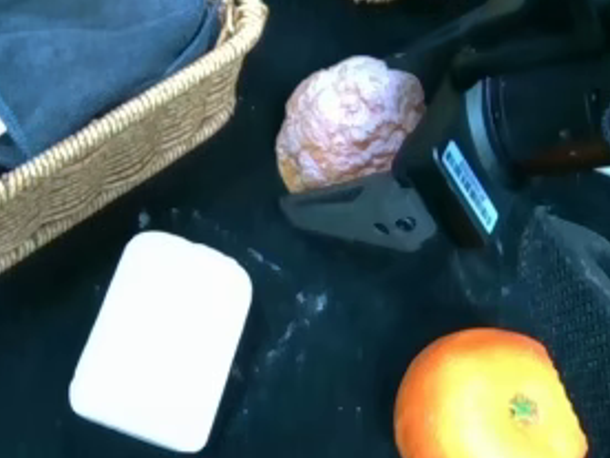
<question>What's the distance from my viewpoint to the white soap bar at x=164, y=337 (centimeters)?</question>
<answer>29 centimeters</answer>
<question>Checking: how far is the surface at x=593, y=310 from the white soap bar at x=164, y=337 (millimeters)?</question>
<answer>210 millimeters</answer>
